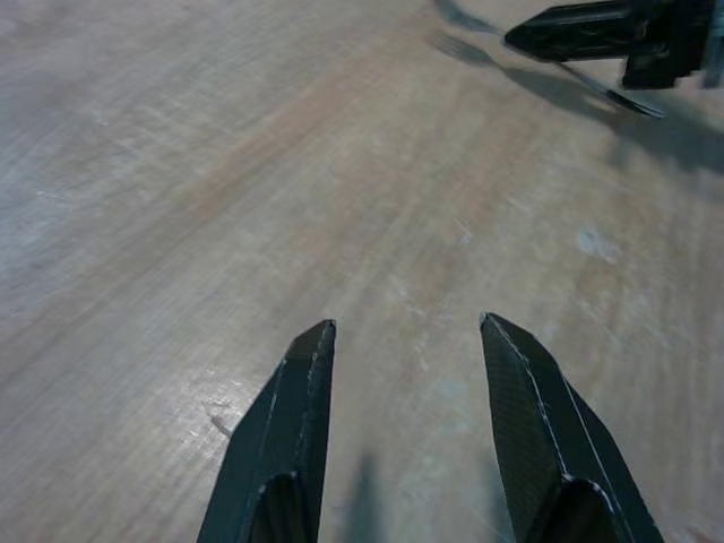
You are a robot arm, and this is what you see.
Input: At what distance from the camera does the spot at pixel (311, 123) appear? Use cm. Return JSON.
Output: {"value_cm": 23.4}
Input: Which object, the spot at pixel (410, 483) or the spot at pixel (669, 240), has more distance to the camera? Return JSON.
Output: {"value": "spot at pixel (669, 240)"}
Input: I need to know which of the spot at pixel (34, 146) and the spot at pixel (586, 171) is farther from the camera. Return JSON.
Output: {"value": "spot at pixel (586, 171)"}
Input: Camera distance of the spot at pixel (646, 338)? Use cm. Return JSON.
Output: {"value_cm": 18.4}
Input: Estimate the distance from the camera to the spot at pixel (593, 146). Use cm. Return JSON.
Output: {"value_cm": 25.1}
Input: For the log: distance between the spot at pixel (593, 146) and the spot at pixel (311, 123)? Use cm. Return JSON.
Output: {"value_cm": 15.4}
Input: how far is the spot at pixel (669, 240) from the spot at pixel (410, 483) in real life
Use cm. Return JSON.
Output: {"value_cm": 17.1}
